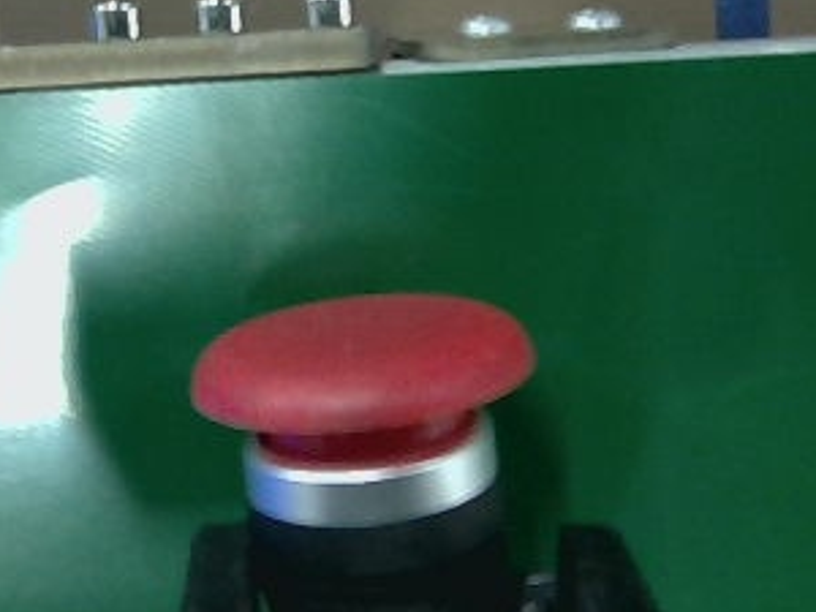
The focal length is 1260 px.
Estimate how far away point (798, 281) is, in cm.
17.0
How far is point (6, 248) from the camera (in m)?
0.17
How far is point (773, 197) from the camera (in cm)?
16.8
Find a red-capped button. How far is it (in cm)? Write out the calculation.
Location: (330, 371)
Endpoints: (193, 401), (531, 346)
Apparent size = √((531 - 193)² + (401 - 346)²) = 342 px
Actual size ≈ 4.3 cm
Distance from the camera = focal length × actual size / apparent size = 1260 × 4.3 / 342 = 15.8 cm
